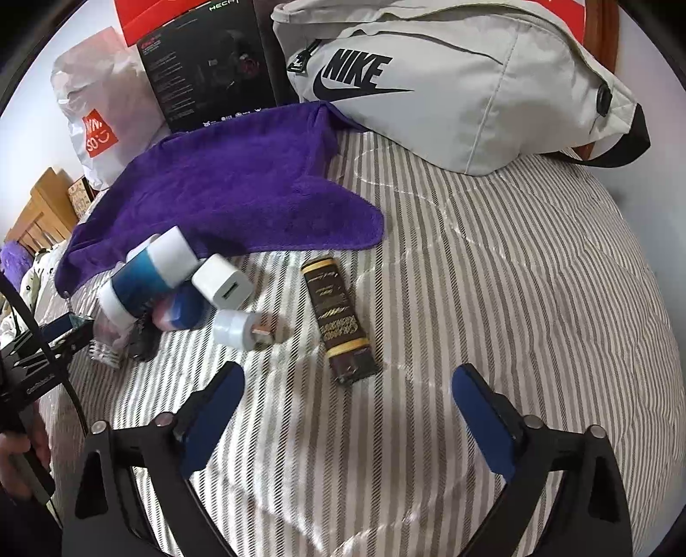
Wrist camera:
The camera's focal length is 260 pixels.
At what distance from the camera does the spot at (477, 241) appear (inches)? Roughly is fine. 7 in
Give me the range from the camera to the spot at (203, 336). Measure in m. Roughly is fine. 0.16 m
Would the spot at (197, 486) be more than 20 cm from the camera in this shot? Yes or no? no
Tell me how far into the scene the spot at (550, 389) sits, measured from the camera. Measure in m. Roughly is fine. 0.11 m
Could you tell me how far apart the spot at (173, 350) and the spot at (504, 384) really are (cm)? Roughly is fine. 21 cm
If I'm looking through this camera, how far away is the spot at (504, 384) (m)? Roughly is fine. 0.12 m
